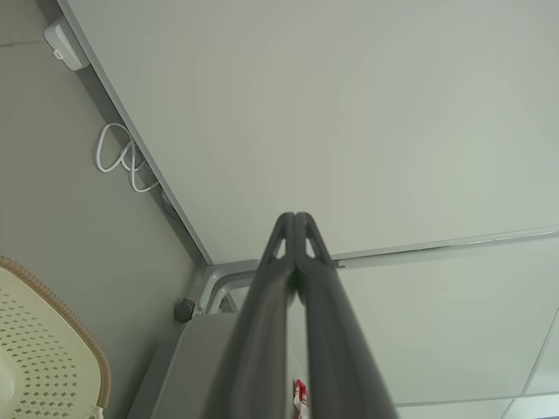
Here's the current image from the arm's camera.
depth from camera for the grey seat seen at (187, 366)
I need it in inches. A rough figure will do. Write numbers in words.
twenty-four inches
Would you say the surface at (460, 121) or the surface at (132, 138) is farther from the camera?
the surface at (132, 138)
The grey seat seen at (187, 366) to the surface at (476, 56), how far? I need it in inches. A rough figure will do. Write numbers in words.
thirty-five inches
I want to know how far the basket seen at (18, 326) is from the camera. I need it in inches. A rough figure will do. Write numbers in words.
sixteen inches
